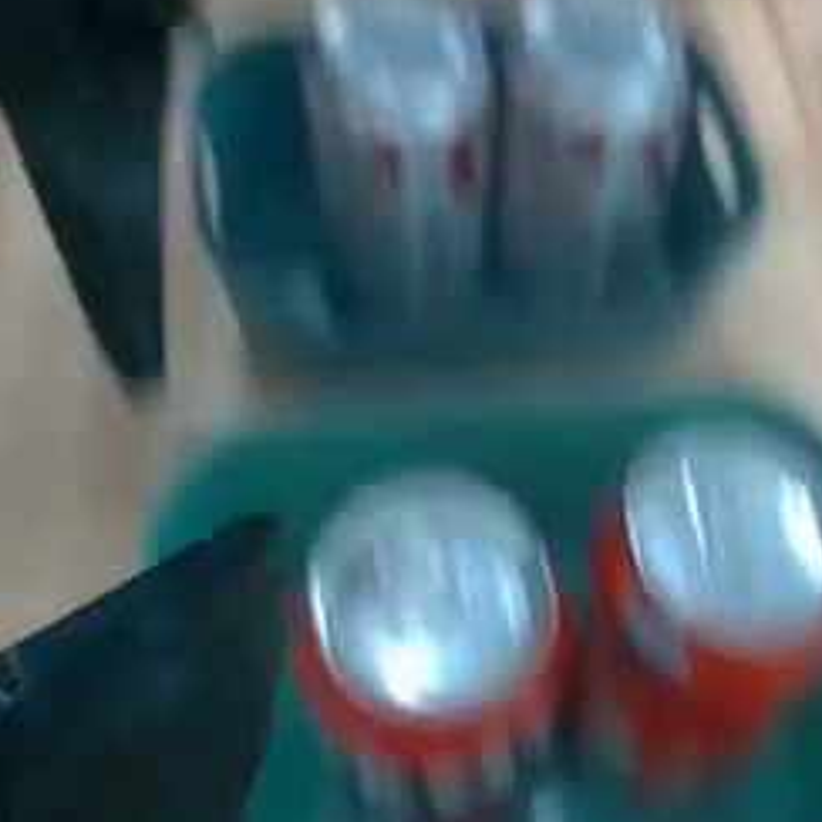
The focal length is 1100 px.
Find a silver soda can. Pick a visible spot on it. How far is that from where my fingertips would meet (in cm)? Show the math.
Where the fingertips would meet: at (639, 577), depth ~ 10.9 cm
Silver soda can: at (395, 89), depth ~ 36.1 cm
Ahead = object depth - fingertip depth = 36.1 - 10.9 = 25.2 cm
Right of the fingertips ~ -5.5 cm
Down from the fingertips ~ -11.7 cm
Straight-line distance = sqrt(ahead**2 + right**2 + down**2) = sqrt(25.2**2 + (-5.5)**2 + (-11.7)**2) = 28.3 cm
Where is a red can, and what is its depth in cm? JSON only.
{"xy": [725, 571], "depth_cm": 25.8}
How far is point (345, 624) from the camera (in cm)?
24.1
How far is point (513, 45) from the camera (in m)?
0.38
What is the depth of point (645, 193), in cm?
40.2
